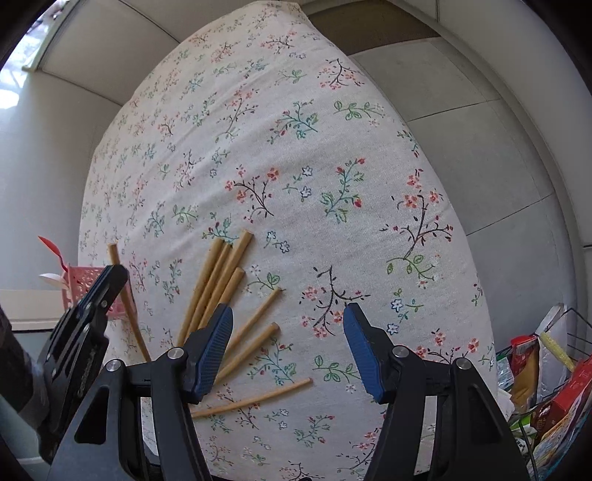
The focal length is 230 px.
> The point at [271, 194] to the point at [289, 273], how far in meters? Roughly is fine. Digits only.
0.07
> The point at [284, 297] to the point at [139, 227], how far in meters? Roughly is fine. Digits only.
0.23
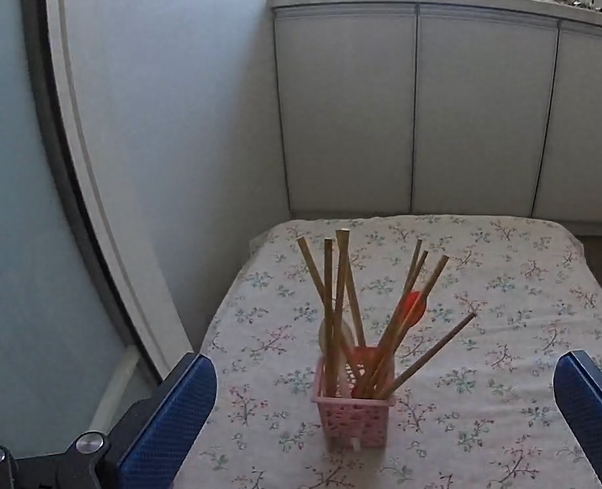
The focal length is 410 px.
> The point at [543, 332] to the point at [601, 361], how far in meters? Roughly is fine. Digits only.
0.10
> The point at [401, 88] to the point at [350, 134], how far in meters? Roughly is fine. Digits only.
0.21
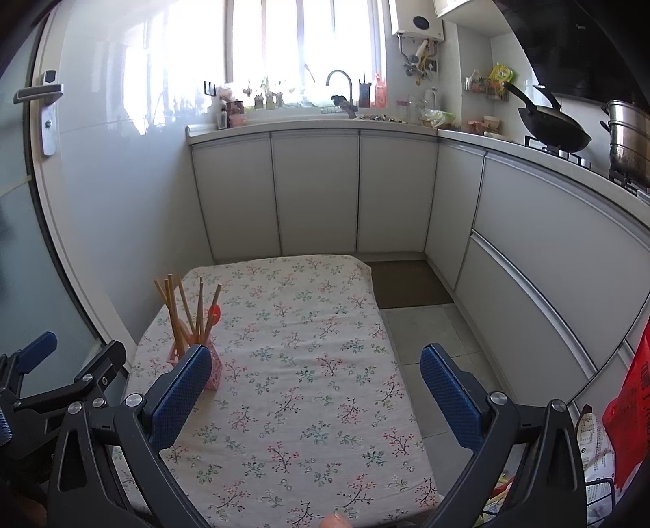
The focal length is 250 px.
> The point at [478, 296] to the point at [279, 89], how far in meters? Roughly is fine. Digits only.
1.68
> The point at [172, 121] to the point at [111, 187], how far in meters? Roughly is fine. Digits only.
0.49
